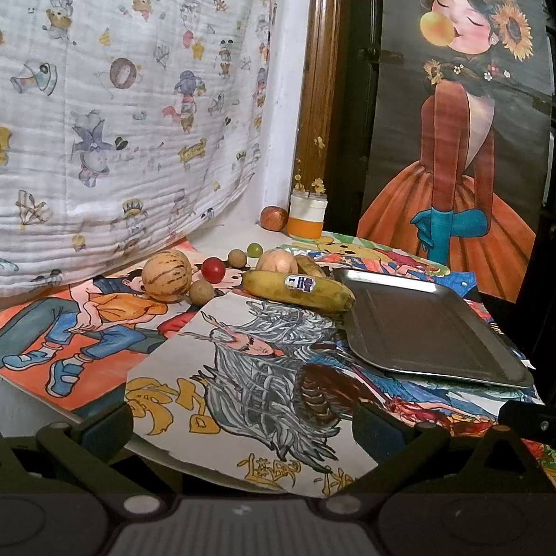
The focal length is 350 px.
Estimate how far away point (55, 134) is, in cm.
23.3
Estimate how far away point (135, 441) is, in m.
0.172
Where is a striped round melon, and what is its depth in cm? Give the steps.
Position in the image: (168, 271)
Edge pixels: (166, 250), (166, 302)
Span in the image = 302 - 250 = 52 px
Physical span ~ 5.2 cm
Depth = focal length * physical span / span in the image = 350 * 5.2 / 52 = 35.0 cm
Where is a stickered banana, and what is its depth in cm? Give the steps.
Position in the image: (302, 290)
Edge pixels: (242, 277), (354, 300)
Span in the image = sqrt((354 - 242)**2 + (300 - 277)**2) = 114 px
Physical span ~ 13.0 cm
Depth = focal length * physical span / span in the image = 350 * 13.0 / 114 = 39.9 cm
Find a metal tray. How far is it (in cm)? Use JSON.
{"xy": [405, 325], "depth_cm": 37.9}
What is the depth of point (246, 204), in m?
0.759
